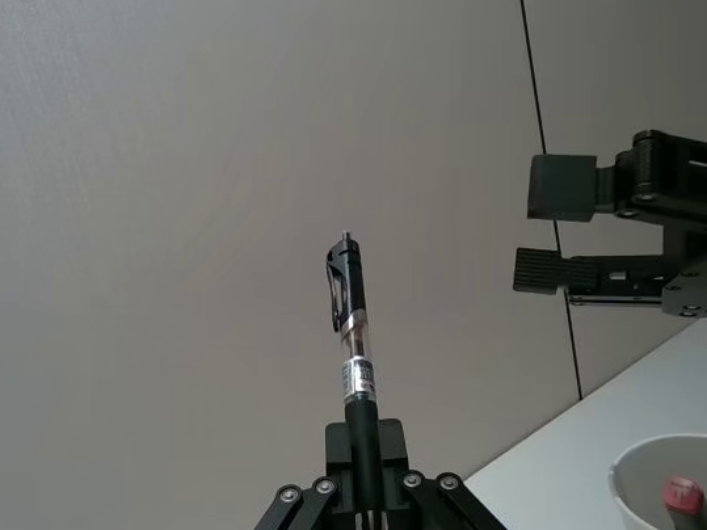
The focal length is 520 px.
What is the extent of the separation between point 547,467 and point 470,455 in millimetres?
66

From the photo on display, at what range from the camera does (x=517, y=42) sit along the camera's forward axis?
0.458 metres

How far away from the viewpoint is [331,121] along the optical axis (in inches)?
14.54

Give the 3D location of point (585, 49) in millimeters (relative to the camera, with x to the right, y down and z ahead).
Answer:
(226, -210, 503)

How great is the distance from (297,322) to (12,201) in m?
0.187

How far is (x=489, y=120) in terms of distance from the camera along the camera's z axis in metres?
0.448

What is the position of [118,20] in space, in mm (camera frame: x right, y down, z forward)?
(-137, -143, 296)

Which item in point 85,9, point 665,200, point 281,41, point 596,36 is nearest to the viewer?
point 665,200

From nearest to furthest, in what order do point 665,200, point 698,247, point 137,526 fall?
point 665,200 → point 698,247 → point 137,526

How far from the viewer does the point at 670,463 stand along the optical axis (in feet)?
0.928

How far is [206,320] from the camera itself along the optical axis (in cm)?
33.3

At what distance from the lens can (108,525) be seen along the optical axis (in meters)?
0.307

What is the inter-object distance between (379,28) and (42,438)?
0.352 meters

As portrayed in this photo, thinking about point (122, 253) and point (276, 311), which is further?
point (276, 311)

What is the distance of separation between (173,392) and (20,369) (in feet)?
0.283

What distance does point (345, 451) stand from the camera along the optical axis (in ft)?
0.489

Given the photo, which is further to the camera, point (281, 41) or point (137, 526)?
point (281, 41)

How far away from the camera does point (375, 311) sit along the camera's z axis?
0.399 metres

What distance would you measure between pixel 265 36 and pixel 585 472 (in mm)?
429

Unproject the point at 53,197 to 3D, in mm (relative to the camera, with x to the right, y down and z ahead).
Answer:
(-169, -38, 285)

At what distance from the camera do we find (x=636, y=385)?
21.61 inches

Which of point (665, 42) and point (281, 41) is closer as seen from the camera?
point (281, 41)

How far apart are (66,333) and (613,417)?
48.0cm
